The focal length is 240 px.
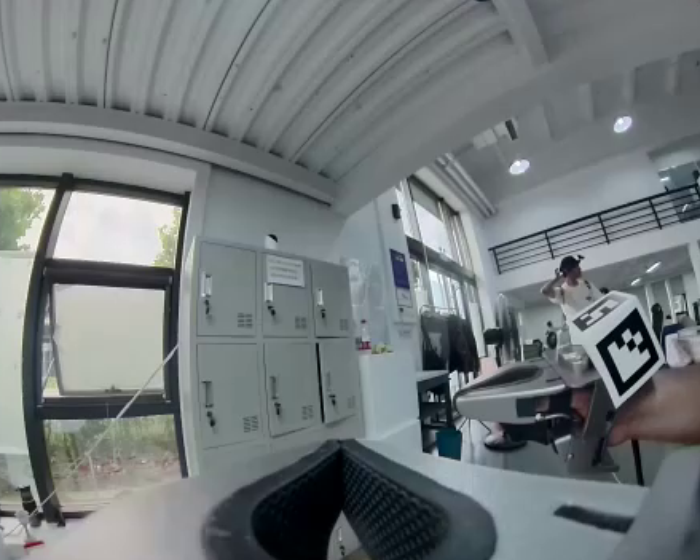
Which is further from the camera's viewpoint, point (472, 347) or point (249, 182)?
point (472, 347)

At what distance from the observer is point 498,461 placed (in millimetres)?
1477

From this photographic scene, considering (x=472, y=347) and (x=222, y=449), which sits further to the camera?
(x=472, y=347)

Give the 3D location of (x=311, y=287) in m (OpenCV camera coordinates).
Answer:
(-0.211, 0.041, 1.326)

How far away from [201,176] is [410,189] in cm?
402.1

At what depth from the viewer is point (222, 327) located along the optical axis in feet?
3.050

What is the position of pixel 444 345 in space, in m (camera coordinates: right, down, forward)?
(1.130, 0.752, 2.701)

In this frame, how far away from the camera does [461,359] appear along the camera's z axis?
2571 millimetres

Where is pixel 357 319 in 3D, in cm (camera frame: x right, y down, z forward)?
(5.3, 25.6, 153.8)

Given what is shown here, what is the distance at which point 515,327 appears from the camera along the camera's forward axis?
199.6 centimetres

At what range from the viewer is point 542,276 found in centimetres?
584.2

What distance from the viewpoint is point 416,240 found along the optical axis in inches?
161.48

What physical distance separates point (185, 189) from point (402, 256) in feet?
7.911

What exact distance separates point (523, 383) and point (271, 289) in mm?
1114

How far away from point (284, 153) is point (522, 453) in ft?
10.841

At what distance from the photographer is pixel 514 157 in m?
5.467

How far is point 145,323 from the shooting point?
1.300m

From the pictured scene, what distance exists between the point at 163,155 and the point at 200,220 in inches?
23.07

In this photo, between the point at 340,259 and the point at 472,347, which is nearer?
the point at 340,259

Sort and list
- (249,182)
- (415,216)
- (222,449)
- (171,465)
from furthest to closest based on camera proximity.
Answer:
1. (415,216)
2. (249,182)
3. (171,465)
4. (222,449)

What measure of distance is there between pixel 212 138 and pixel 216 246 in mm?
1128

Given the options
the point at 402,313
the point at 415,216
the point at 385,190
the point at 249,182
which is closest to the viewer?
the point at 249,182

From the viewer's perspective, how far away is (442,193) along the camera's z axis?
601.9 centimetres
